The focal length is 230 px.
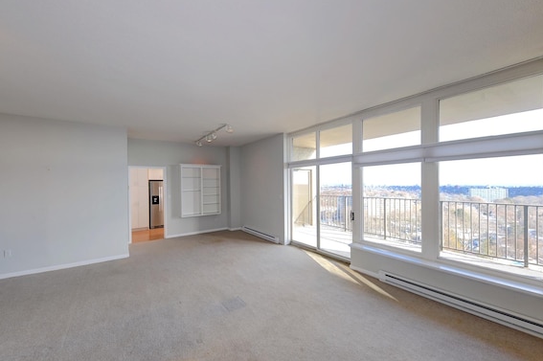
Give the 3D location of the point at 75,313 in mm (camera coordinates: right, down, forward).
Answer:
(-2331, 1577, 2596)

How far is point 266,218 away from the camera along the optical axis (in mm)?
6305

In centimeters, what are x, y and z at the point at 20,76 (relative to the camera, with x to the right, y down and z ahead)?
(-276, -114, 240)

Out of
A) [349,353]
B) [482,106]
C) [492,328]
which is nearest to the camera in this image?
[349,353]

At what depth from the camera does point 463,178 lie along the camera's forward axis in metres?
3.03

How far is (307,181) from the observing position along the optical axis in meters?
5.69

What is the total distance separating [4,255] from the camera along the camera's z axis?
3598 millimetres

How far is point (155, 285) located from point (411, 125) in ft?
14.7

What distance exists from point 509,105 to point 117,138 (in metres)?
6.15

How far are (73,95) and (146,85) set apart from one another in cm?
113

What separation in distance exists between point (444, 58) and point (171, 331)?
12.7ft

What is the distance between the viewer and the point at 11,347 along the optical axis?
6.66 ft

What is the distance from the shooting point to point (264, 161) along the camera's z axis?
6.37 m

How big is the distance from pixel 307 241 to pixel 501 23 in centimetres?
452

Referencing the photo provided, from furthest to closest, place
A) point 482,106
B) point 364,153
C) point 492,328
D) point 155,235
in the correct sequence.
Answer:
point 155,235
point 364,153
point 482,106
point 492,328

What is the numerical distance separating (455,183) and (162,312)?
3979mm

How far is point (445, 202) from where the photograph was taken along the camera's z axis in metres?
3.18

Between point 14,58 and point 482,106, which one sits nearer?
point 14,58

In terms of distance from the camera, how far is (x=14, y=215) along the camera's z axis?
3697 mm

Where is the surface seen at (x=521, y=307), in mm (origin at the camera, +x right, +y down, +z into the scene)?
(2524, 1295, 2462)

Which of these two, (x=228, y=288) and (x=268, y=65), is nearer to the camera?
(x=268, y=65)

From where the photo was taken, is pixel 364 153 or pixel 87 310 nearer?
pixel 87 310

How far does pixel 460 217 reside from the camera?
3.10 metres
